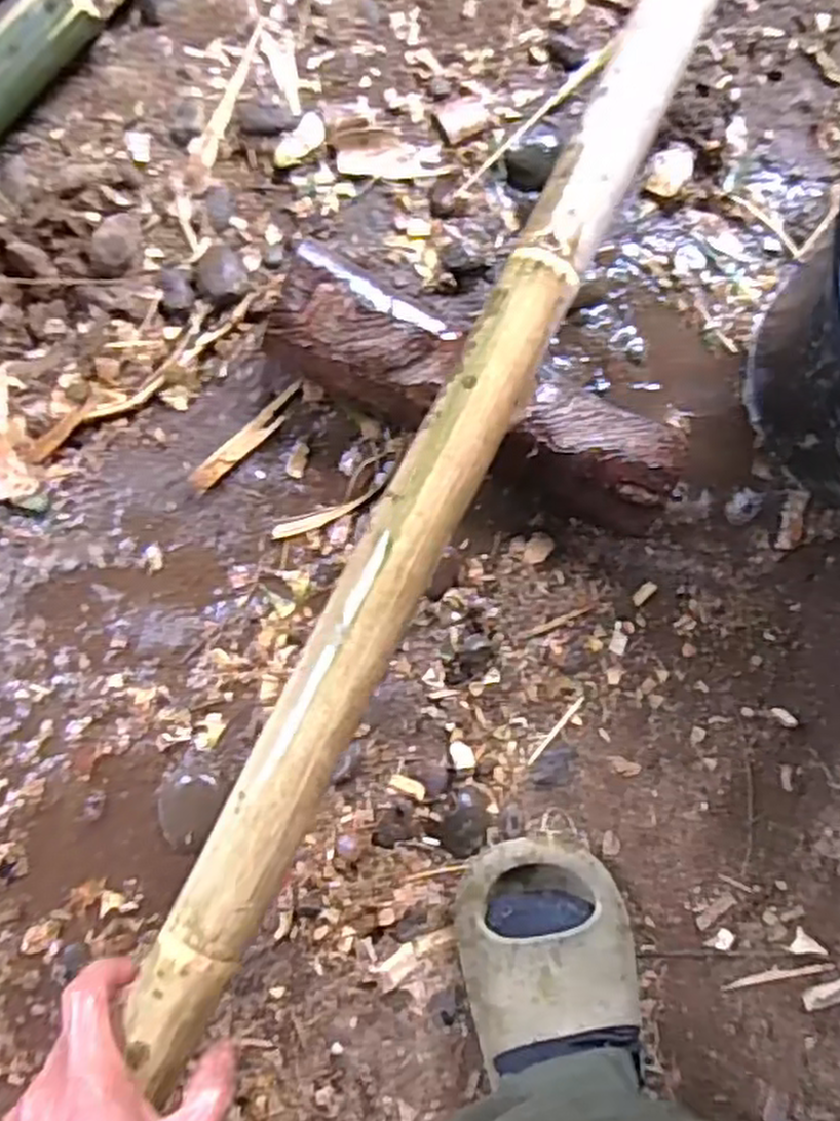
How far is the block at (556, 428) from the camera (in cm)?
51.0
